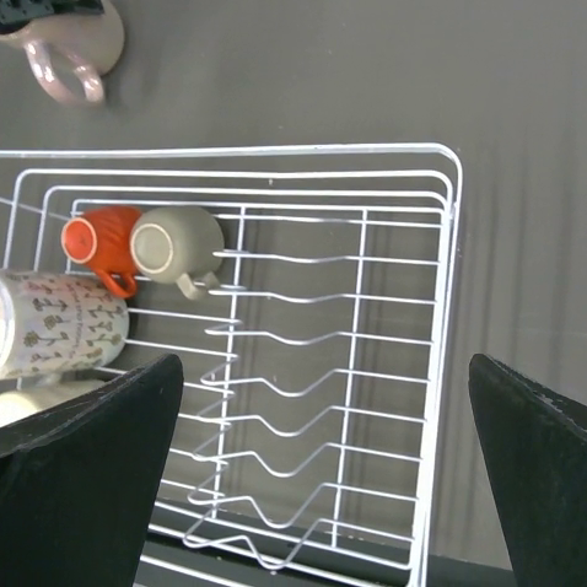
**If fog creeps into the image from the top edge, which of the handle at (37, 49) or the red-orange cup at (95, 238) is swallowed first?
[1] the handle
[2] the red-orange cup**
[1]

**To put the handle at (37, 49) at the image centre by sliding the object itself, should it move right or left?
[1] left
[2] right**
[2]

